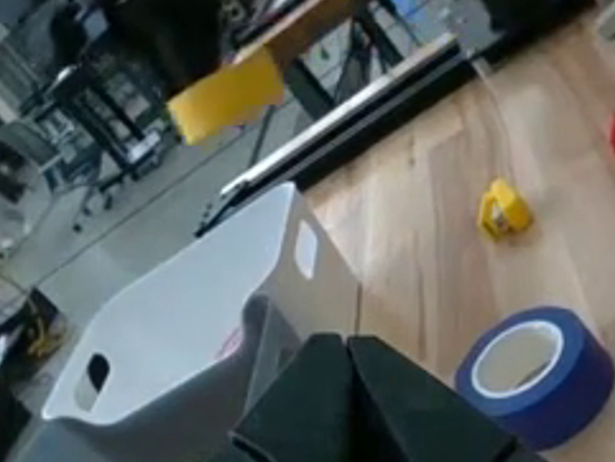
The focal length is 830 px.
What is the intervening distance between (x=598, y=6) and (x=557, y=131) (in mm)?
190

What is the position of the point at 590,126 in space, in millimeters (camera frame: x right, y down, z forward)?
(181, -67, 539)

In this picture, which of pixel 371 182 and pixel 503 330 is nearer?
pixel 503 330

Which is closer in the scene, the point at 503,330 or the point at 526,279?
the point at 503,330

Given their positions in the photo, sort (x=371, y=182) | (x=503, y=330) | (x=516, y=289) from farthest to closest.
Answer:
(x=371, y=182), (x=516, y=289), (x=503, y=330)

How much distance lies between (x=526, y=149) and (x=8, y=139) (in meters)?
4.858

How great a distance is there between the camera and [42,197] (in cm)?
498.6

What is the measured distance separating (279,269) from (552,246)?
0.150 m

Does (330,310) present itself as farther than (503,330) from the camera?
Yes

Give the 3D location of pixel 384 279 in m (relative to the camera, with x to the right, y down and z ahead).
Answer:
(0.051, 0.033, 0.558)

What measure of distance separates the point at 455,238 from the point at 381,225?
0.340 ft

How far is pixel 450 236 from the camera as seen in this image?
54.4cm

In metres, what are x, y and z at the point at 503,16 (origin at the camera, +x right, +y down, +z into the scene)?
(0.169, -0.185, 0.724)

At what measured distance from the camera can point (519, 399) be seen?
1.105 feet

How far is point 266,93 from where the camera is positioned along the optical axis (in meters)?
0.447

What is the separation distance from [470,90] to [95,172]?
466.9 centimetres

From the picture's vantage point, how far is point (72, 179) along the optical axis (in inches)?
200.48

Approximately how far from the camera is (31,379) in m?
4.161

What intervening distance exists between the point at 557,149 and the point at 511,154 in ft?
0.144

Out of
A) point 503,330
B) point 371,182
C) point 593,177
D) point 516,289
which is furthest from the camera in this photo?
point 371,182

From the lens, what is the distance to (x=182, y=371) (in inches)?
23.80

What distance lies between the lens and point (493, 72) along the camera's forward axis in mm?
732

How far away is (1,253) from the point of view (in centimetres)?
481.8
